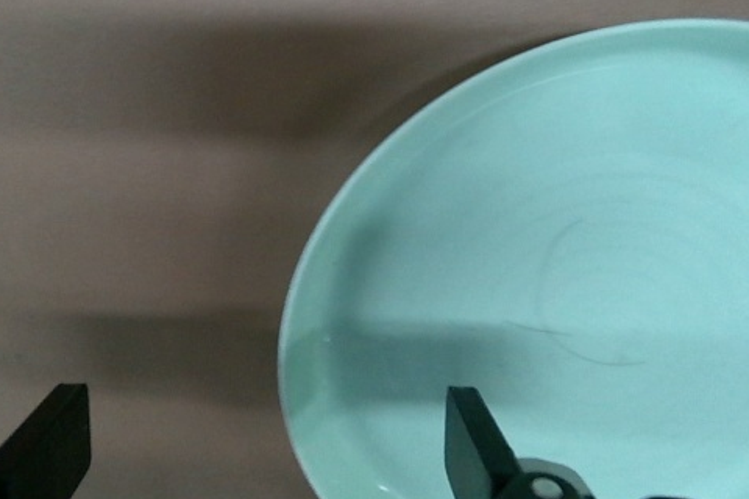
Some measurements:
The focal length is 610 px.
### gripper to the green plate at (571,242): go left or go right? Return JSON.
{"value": "right"}

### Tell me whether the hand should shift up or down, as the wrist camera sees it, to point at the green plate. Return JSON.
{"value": "up"}

